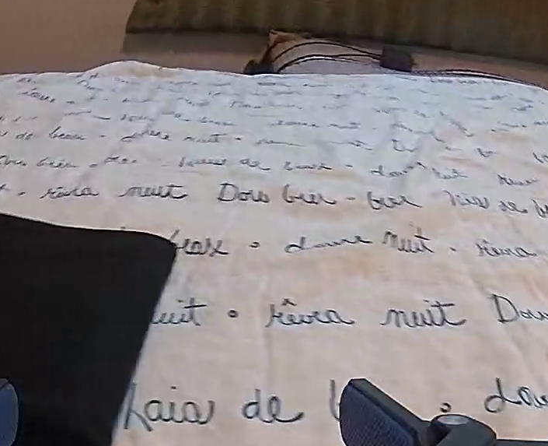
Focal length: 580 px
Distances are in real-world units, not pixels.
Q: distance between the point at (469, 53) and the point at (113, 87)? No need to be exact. 112 cm.
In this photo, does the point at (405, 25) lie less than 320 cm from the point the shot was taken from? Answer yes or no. Yes.
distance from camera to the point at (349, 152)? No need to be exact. 48 cm.
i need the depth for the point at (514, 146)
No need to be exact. 53 cm.
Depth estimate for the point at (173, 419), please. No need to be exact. 20 cm.
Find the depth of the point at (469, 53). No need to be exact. 146 cm.
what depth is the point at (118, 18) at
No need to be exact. 146 cm.
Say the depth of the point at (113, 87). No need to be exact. 66 cm.
